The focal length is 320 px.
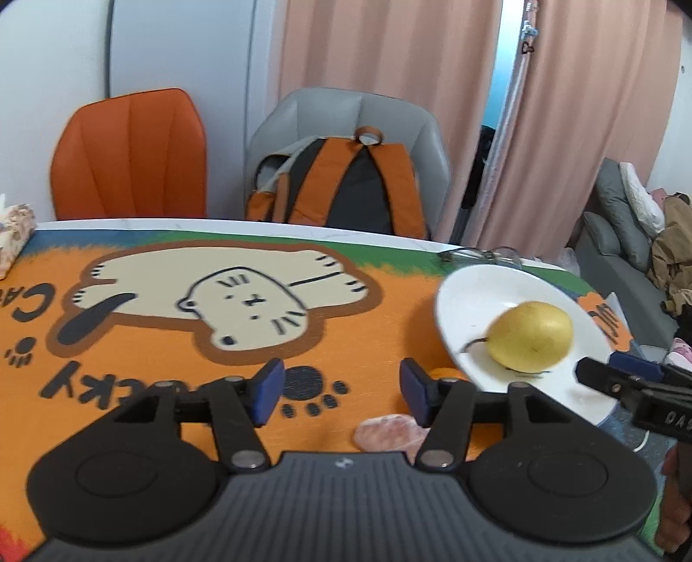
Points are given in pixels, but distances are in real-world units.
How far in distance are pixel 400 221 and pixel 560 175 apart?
4.659 ft

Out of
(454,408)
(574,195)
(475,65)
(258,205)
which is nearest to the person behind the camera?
(454,408)

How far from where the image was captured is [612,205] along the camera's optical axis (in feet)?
4.547

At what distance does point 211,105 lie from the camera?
2.555 feet

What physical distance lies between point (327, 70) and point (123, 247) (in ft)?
3.875

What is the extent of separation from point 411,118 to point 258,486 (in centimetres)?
78.3

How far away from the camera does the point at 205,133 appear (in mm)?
750

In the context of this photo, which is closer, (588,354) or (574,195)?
(588,354)

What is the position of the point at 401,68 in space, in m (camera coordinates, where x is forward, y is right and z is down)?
(1.110, 0.248, -0.931)

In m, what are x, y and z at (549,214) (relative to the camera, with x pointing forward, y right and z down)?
(1.554, 1.202, -0.430)

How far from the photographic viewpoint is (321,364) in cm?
24.8

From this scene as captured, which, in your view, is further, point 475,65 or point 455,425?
point 475,65

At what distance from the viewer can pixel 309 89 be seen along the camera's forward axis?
68.9 cm

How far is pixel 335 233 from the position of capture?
41.4 centimetres

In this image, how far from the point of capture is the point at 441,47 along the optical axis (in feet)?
3.412

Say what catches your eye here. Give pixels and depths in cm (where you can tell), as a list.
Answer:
- orange chair (130, 156): 71.2 cm
- backpack (346, 186): 61.5 cm
- pear (530, 336): 22.0 cm
- orange fruit (443, 373)
- orange cat mat (173, 355): 23.0 cm
- tissue pack (15, 236)

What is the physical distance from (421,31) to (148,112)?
1.099 meters

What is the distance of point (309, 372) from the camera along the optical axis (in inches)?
9.42
